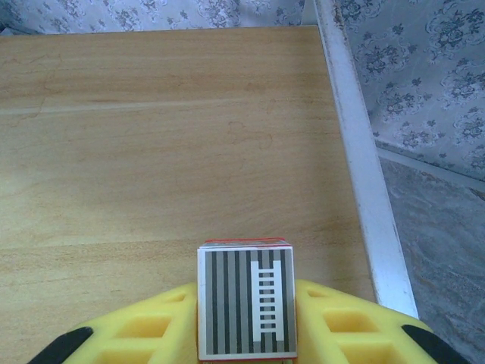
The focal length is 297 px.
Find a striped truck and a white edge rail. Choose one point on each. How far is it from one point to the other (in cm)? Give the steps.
Striped truck: at (246, 319), depth ≈ 7.5 cm
White edge rail: at (364, 175), depth ≈ 11.0 cm
Gap in the image plane ≈ 5.8 cm
Depth gap = 11.0 - 7.5 = 3.5 cm
Total distance = √(gap in the image plane² + depth gap²) = √(5.8² + 3.5²) = 6.8 cm
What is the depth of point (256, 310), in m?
0.076
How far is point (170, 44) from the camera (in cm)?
16.6
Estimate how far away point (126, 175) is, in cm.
13.5
